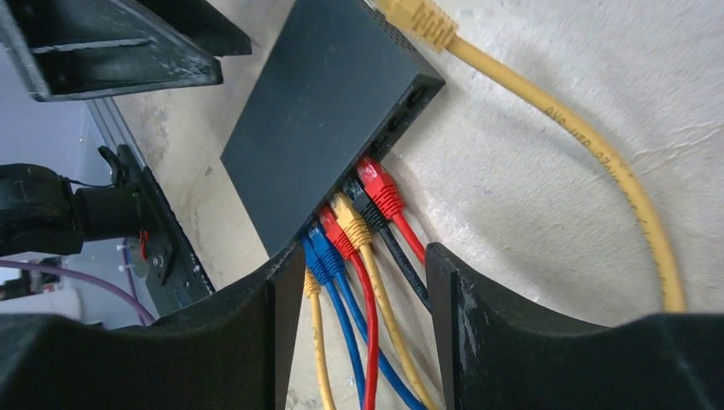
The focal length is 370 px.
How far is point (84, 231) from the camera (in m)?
0.400
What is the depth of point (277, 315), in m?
0.098
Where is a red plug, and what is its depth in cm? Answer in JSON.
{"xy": [335, 234], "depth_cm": 22.0}
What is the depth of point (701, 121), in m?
0.122
